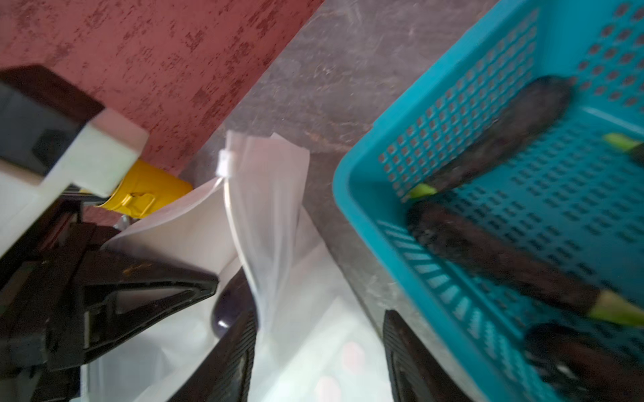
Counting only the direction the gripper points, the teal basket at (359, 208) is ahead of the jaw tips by 8 cm.
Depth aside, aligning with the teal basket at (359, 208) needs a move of 3 cm right and 1 cm up.
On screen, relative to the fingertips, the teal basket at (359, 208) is higher.
